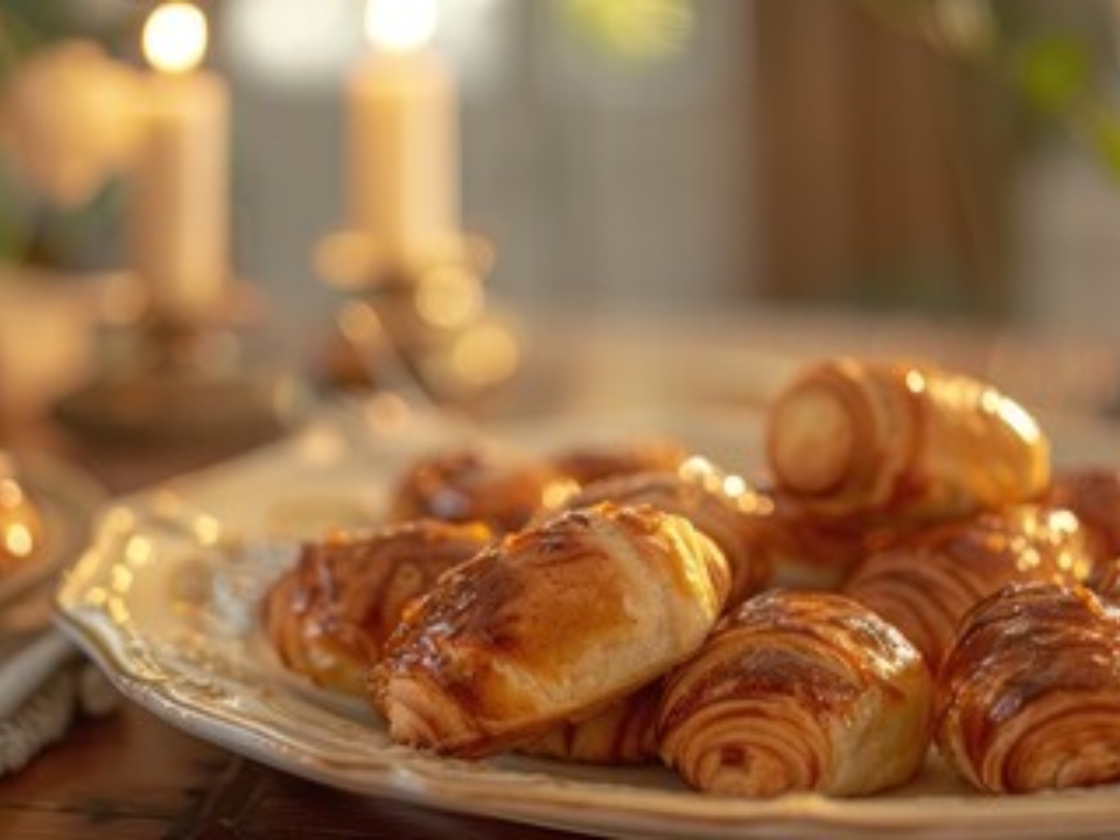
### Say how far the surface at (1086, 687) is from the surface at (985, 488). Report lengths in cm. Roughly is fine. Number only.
12

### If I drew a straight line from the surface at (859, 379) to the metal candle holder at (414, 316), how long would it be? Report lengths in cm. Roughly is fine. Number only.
48

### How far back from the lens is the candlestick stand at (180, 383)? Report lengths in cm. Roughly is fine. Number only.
142

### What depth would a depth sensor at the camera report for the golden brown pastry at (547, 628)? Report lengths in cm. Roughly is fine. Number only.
95

